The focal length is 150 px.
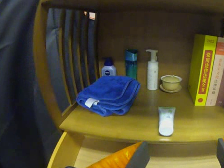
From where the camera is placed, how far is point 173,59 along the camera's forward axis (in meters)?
0.566

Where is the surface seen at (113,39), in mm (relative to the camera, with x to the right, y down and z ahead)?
(-4, -215, 622)

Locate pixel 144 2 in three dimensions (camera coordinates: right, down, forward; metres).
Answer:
(0.066, -0.275, 0.374)

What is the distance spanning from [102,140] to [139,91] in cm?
27.8

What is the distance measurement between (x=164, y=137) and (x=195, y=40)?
1.418 ft

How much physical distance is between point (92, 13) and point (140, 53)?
0.991 ft

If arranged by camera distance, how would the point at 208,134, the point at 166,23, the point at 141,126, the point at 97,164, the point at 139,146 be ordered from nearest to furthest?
the point at 97,164
the point at 139,146
the point at 208,134
the point at 141,126
the point at 166,23

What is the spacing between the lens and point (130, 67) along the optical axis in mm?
605

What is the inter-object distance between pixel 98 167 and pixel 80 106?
0.469 meters

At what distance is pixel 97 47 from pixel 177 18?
1.218 ft

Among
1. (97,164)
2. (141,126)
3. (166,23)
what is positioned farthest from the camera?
(166,23)

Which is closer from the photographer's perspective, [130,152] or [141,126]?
[130,152]

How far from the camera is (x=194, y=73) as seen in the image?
1.521 ft

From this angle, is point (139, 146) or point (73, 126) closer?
point (139, 146)

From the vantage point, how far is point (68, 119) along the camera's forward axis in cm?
49.7

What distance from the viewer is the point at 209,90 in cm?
40.1

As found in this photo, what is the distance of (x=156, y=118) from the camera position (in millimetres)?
437

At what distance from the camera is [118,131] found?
405 mm

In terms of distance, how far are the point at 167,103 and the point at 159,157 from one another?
232mm

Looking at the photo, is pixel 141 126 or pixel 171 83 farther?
pixel 171 83

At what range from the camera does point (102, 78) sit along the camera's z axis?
629mm

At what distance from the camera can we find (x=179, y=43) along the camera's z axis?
0.532 meters

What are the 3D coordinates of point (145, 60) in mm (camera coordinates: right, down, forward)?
(138, -116, 608)
